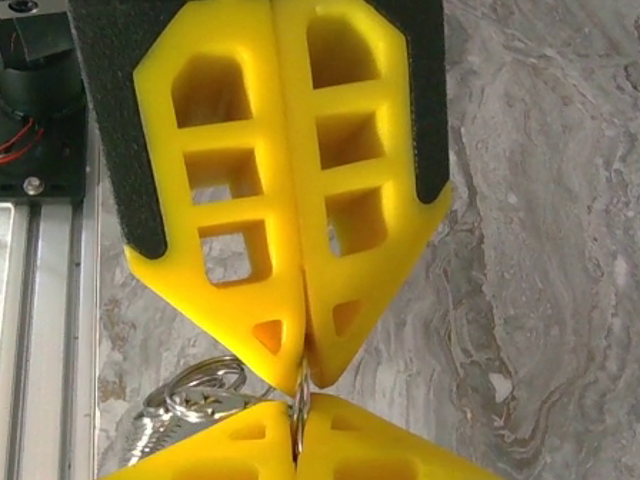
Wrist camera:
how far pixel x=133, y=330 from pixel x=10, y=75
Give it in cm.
19.9cm

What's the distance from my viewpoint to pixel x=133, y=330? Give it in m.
0.380m

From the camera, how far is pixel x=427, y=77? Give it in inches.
3.3in

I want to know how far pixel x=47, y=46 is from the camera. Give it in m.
0.346m

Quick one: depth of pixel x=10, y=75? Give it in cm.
37.2cm

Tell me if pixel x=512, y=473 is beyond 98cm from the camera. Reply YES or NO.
NO

